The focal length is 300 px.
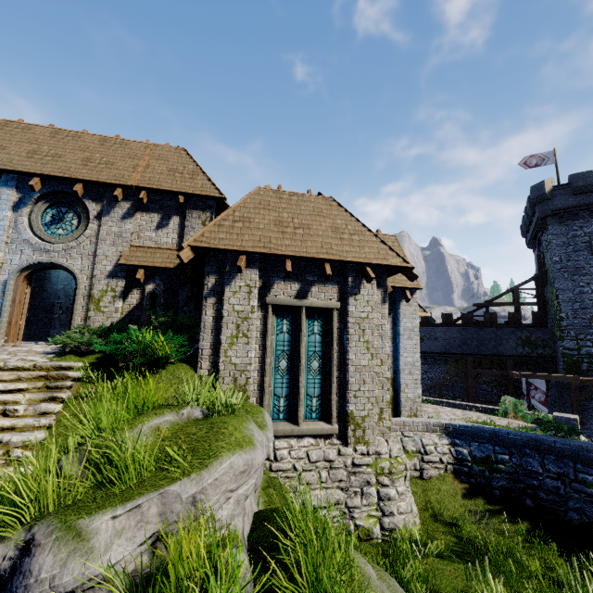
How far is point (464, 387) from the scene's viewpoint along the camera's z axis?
29.9 m

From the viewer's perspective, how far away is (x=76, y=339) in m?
8.66

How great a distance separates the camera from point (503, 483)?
30.6ft

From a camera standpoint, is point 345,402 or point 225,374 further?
point 345,402

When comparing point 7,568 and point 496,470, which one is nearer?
point 7,568

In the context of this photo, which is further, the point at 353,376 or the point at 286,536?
the point at 353,376

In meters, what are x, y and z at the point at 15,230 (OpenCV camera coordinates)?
(-9.88, -2.33, 10.41)

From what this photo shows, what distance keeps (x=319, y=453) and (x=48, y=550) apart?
6.63m

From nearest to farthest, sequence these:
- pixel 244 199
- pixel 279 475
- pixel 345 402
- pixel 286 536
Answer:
pixel 286 536
pixel 279 475
pixel 345 402
pixel 244 199

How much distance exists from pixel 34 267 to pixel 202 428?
1023 centimetres

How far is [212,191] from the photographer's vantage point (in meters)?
11.9

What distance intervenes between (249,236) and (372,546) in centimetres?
925

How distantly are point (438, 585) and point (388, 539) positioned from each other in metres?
1.80

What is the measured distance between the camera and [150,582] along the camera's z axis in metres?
3.00

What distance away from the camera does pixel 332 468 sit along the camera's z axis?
27.7 feet

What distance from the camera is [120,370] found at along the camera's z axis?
799 cm

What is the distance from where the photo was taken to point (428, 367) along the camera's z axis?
31.7 meters

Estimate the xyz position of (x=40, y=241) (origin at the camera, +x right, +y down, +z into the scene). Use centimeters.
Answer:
(-907, -195, 1050)

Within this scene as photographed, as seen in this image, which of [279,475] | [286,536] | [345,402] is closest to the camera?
[286,536]

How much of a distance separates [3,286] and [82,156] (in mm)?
5690

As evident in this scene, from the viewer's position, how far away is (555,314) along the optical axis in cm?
2612

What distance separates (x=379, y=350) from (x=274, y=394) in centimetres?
361

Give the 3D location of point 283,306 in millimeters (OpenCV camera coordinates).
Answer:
(-411, 297, 9062)
